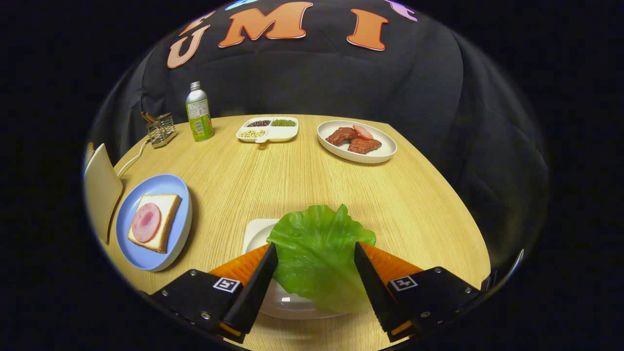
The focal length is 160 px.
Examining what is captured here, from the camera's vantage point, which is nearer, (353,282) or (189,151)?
(353,282)

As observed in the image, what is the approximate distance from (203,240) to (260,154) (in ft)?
0.717

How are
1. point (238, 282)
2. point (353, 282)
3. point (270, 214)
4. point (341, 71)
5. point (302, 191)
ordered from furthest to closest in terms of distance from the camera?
point (341, 71) → point (302, 191) → point (270, 214) → point (353, 282) → point (238, 282)

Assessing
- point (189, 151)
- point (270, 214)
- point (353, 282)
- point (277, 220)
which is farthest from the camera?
point (189, 151)

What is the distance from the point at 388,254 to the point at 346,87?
618 millimetres

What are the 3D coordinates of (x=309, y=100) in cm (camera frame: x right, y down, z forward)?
(-2.4, -36.0, 54.3)

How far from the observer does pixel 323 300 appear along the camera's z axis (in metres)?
0.106

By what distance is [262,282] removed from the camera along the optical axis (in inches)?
3.46

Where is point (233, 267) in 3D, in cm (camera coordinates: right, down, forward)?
(-6.0, 7.2, 9.0)

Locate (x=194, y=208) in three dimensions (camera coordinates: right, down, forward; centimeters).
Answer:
(-17.9, 4.5, 18.4)

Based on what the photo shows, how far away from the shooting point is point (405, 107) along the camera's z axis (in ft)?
1.722

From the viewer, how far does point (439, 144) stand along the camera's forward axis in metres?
0.568

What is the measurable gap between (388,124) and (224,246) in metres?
0.684

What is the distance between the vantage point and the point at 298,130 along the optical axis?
16.54 inches

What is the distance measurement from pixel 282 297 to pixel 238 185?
191mm

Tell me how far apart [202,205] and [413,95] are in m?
0.782

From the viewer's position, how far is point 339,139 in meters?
0.339

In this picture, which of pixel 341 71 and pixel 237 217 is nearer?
pixel 237 217

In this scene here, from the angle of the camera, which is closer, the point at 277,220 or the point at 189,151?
the point at 277,220

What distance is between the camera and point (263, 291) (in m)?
0.084

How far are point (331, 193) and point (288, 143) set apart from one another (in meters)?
0.188

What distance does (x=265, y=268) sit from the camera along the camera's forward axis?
10.1cm

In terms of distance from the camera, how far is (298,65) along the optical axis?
43.0cm
